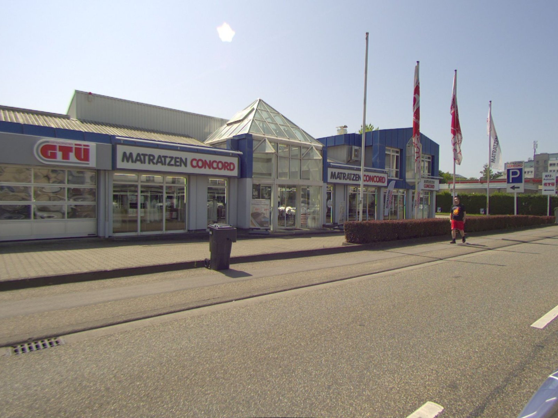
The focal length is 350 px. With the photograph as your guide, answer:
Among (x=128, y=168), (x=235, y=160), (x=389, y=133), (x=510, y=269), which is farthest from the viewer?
(x=389, y=133)

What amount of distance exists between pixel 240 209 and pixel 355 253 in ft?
26.4

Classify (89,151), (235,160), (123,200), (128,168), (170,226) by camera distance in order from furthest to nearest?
(170,226), (235,160), (123,200), (128,168), (89,151)

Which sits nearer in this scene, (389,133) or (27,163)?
(27,163)

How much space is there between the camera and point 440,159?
99.0 feet

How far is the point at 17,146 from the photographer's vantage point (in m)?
11.0

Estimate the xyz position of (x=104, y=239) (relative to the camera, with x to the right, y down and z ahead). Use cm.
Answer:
(-649, 108, 1293)

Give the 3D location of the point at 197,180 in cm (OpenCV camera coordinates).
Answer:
(-368, -123, 1560)

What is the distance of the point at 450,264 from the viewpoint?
9.08 meters

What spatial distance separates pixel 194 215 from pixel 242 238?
2586 millimetres

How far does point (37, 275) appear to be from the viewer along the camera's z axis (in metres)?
6.55

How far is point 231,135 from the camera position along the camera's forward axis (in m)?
17.7

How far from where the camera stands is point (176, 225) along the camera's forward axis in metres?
18.4

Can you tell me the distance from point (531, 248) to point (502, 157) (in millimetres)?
8689

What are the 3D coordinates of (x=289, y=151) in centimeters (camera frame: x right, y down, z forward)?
(68, -358, 2226)

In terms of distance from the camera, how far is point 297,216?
19.2 meters

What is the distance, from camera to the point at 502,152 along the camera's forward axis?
1922 centimetres

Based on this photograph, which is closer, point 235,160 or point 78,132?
point 78,132

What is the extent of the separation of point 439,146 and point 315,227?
1766cm

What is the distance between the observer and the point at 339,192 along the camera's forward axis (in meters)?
21.9

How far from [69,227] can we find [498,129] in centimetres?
2164

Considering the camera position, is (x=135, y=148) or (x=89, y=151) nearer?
(x=89, y=151)

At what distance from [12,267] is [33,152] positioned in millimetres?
5402
